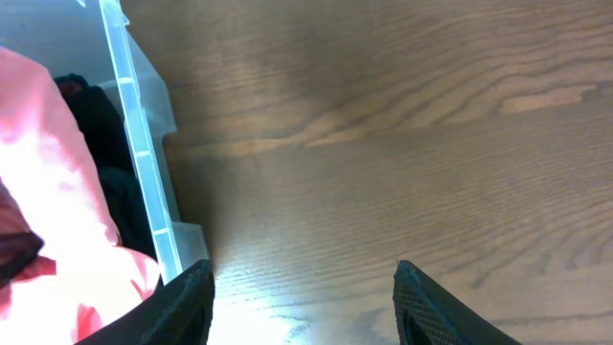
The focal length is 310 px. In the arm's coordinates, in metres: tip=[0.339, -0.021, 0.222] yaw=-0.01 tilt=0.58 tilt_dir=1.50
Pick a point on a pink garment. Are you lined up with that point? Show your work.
Pink garment: at (88, 279)
Where the gripper would land: (295, 237)
Gap right in the image ≈ -0.120 m
Gap up in the image ≈ -0.015 m
Image right, in the arm's axes = (cos(yaw), sin(yaw)) = (cos(-0.01), sin(-0.01)) = (1.000, -0.010)
Image up, in the arm's axes = (-sin(yaw), cos(yaw)) = (0.010, 1.000)
Move = gap right · image right + gap up · image up = -0.120 · (1.000, -0.010) + (-0.015) · (0.010, 1.000) = (-0.120, -0.014) m
New position = tip + move = (0.339, -0.021) + (-0.120, -0.014) = (0.219, -0.035) m
Distance to move = √((-0.120)² + (-0.014)²) = 0.121 m
Lined up (within 0.02 m)? 0.121 ≥ 0.02, so no
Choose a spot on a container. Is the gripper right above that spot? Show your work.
Container: at (69, 34)
Where the gripper would land: (295, 237)
Gap right in the image ≈ -0.188 m
Gap up in the image ≈ 0.168 m
Image right, in the arm's axes = (cos(yaw), sin(yaw)) = (cos(-0.01), sin(-0.01)) = (1.000, -0.010)
Image up, in the arm's axes = (-sin(yaw), cos(yaw)) = (0.010, 1.000)
Move = gap right · image right + gap up · image up = -0.188 · (1.000, -0.010) + 0.168 · (0.010, 1.000) = (-0.186, 0.170) m
New position = tip + move = (0.339, -0.021) + (-0.186, 0.170) = (0.153, 0.149) m
Distance to move = √((-0.186)² + 0.170²) = 0.252 m
Lined up (within 0.02 m)? 0.252 ≥ 0.02, so no
